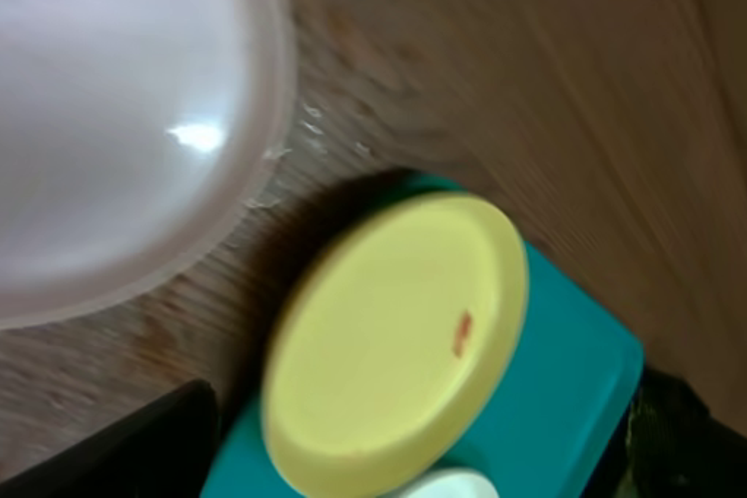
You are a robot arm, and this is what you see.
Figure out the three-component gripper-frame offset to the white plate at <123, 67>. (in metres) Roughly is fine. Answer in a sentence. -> To bring the fingertips to the white plate at <123, 67>, the gripper must move 0.11 metres to the left, 0.05 metres up and 0.11 metres forward.
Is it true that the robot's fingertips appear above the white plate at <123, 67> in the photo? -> No.
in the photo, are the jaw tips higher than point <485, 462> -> Yes.
